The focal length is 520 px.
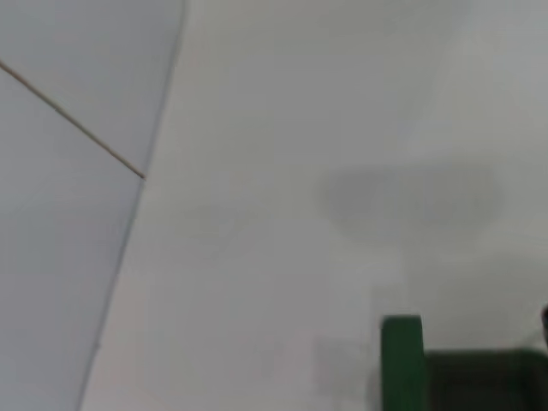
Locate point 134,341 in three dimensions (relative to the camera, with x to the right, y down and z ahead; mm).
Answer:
(-93, 93, 366)

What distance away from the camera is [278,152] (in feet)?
1.262

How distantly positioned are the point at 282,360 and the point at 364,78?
0.678 ft

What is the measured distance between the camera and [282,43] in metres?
0.435

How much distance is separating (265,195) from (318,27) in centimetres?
15.2

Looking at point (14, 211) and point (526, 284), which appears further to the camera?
point (14, 211)

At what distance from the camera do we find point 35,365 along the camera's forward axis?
1.088ft

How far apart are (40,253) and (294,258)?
0.165 meters

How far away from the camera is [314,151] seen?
14.60 inches

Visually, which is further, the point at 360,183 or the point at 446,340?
the point at 360,183

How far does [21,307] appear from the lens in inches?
12.79

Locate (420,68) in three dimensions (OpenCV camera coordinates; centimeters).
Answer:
(10.5, -9.6, 36.2)

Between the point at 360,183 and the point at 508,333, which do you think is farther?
the point at 360,183

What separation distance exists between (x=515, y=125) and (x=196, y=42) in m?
0.294

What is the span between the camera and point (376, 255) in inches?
12.45

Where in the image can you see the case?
[402,360]

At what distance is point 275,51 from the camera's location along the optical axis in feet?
1.422

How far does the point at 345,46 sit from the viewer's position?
402mm
